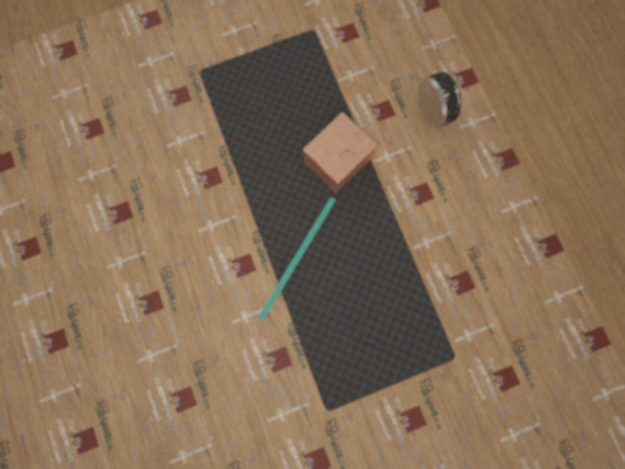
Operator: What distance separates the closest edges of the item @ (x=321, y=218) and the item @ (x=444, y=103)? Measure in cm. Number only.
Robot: 21.2
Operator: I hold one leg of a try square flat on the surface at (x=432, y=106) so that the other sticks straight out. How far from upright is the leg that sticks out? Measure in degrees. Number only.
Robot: 90
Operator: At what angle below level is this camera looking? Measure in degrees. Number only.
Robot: 83
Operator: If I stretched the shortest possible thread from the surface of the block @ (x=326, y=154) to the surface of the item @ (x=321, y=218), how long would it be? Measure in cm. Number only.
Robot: 1.2
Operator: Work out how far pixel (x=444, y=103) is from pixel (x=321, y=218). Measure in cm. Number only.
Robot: 26.7
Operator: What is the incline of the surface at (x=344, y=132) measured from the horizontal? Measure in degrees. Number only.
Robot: 0
